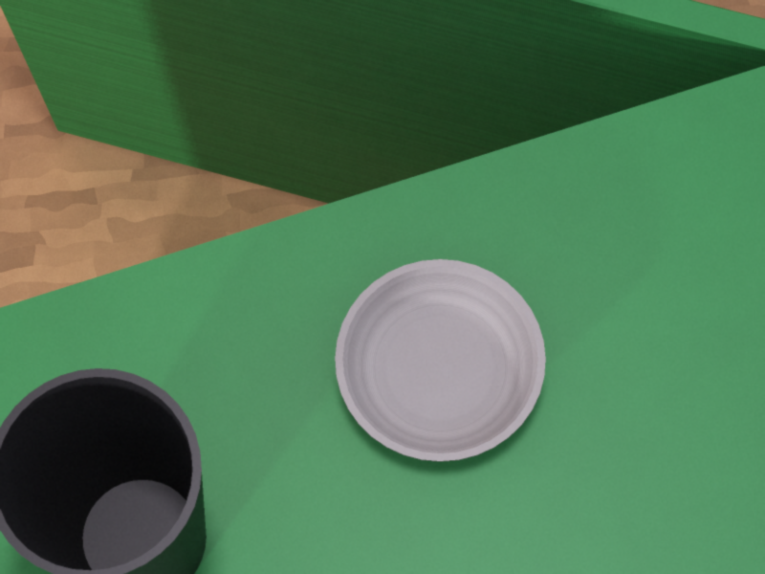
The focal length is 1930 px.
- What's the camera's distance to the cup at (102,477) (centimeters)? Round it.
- Looks like 74 cm.
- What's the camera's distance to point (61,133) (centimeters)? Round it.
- Looks like 117 cm.
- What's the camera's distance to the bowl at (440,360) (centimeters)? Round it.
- Looks like 77 cm.
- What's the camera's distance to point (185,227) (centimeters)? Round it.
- Looks like 115 cm.
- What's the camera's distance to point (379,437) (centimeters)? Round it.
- Looks like 74 cm.
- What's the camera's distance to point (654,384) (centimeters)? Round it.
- Looks like 77 cm.
